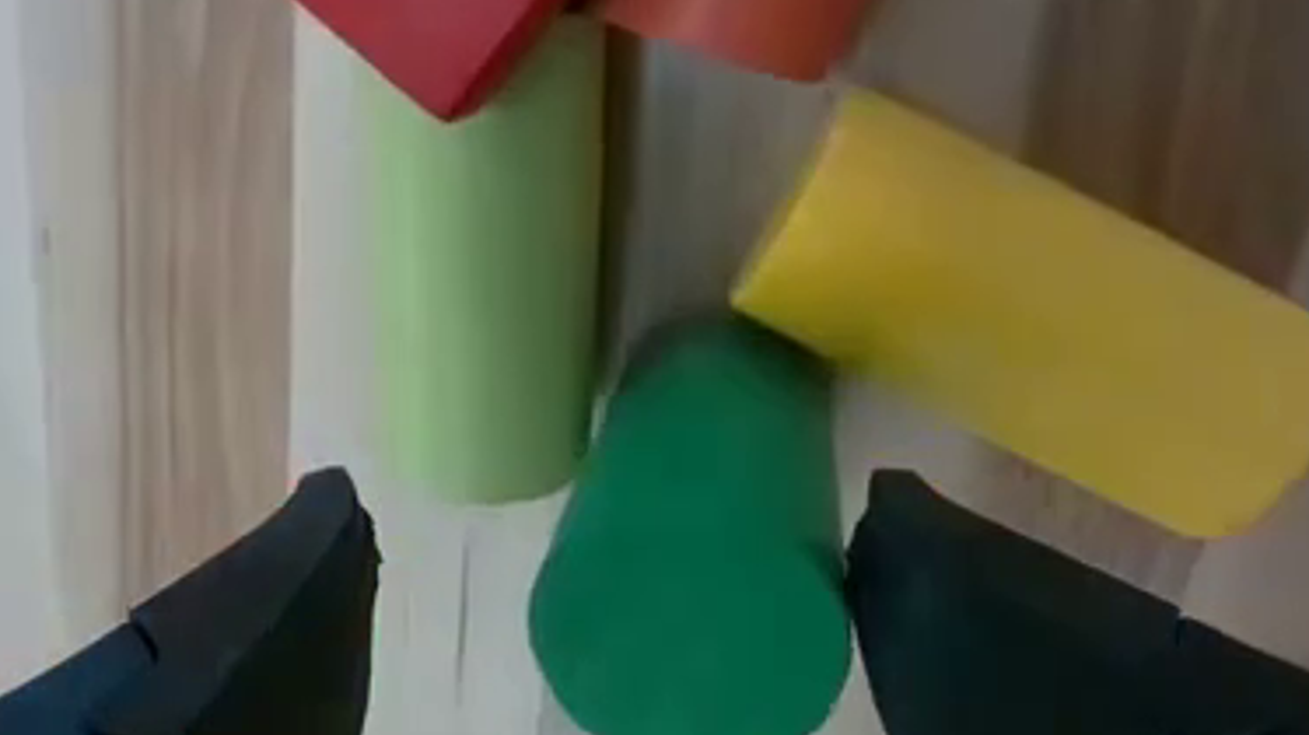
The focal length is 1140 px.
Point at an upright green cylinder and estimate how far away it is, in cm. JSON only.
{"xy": [694, 586], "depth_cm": 10.2}
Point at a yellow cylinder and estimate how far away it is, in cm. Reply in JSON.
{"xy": [1055, 344], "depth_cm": 11.9}
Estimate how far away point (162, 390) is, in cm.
17.9
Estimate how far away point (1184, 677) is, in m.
0.07
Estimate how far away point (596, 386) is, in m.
0.16
